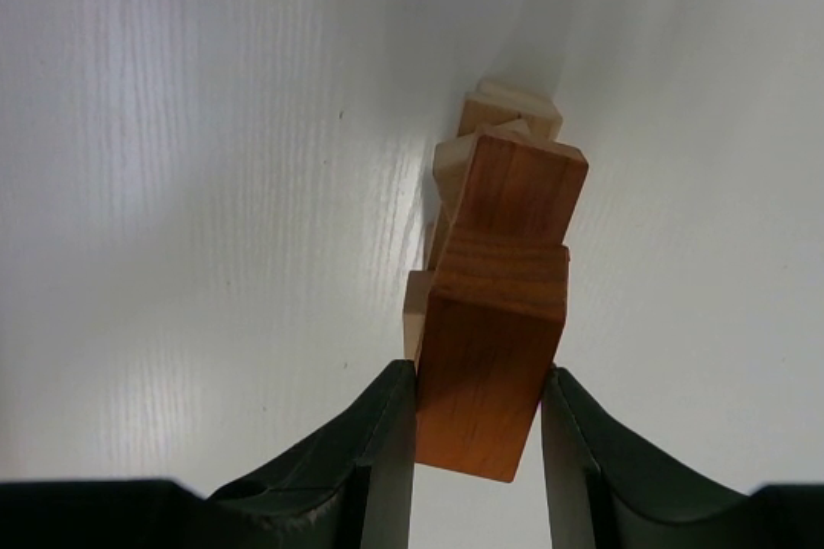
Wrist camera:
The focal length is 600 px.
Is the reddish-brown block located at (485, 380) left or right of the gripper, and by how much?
Right 2 mm.
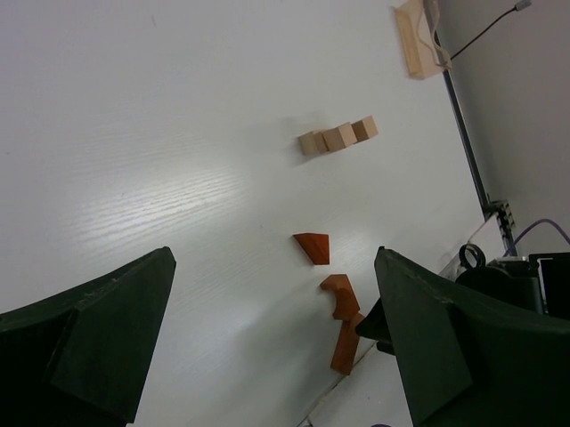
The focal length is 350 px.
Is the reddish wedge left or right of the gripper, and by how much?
Right 43 mm.
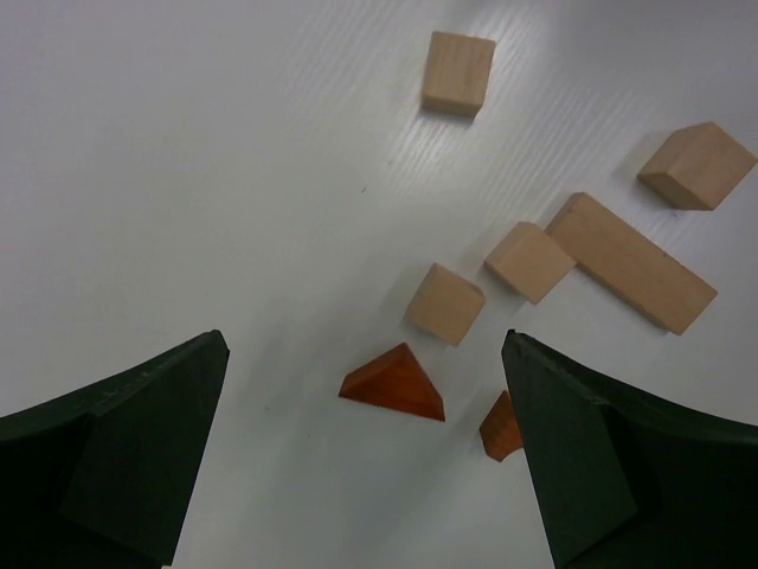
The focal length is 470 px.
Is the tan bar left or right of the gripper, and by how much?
Right 134 mm.
